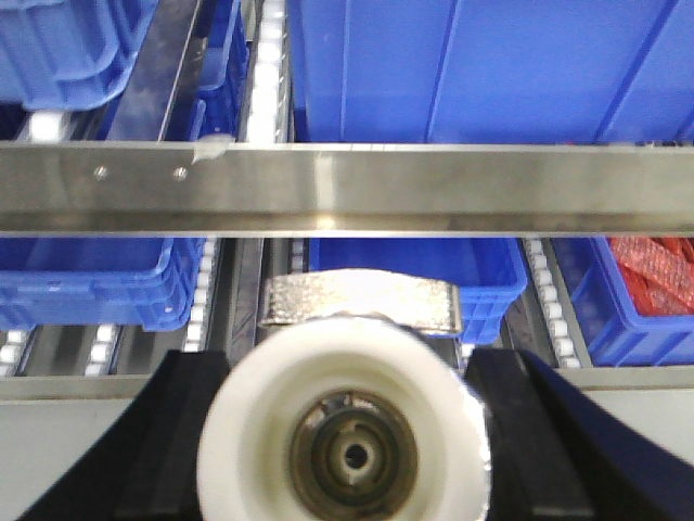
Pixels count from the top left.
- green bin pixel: not in frame
- blue box wall pixel: (487, 54)
- steel rail pixel: (380, 186)
